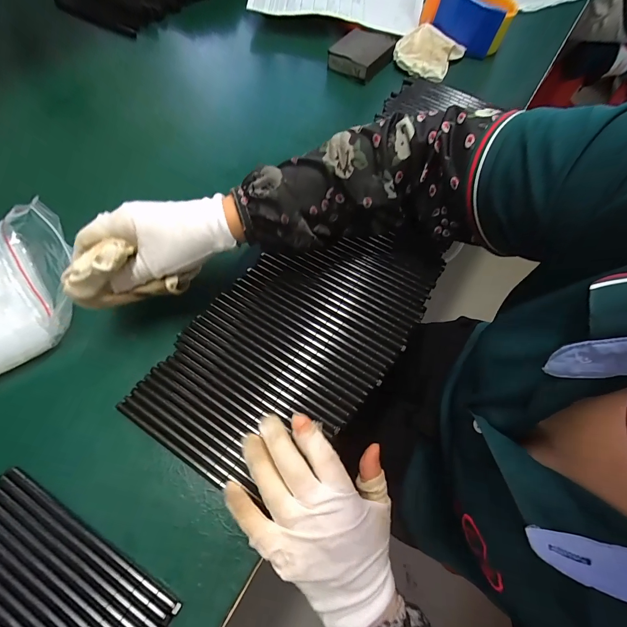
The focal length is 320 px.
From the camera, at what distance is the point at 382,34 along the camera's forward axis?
1.696 ft

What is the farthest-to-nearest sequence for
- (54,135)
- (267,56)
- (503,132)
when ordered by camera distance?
(54,135) → (267,56) → (503,132)

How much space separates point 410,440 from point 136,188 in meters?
1.818

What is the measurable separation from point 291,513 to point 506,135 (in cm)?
29.4

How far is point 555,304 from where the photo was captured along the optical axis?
20.7 centimetres

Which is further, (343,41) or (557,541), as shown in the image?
(343,41)

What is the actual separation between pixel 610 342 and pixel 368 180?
18.4cm

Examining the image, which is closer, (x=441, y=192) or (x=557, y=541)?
(x=557, y=541)

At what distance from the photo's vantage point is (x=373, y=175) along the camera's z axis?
25.4 cm

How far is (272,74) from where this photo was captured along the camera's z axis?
24.37 inches

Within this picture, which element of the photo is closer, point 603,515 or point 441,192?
point 603,515

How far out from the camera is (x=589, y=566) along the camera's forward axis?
0.501ft

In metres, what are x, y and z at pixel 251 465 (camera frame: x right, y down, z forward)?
(-0.046, 0.114, 0.230)

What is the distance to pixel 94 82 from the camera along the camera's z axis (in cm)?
122.9

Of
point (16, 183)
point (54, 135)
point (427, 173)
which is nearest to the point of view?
point (427, 173)

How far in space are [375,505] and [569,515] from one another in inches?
4.67

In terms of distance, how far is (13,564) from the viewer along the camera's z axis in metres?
0.219

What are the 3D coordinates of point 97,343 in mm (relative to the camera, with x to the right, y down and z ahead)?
(-218, 31, 313)

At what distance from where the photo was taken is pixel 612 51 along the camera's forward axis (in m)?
1.169

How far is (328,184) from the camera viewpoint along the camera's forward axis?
25.3 centimetres

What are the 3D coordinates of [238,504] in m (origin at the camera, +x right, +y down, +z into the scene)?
(-0.056, 0.140, 0.225)

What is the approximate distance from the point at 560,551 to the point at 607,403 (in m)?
0.084

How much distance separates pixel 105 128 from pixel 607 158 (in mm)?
1774
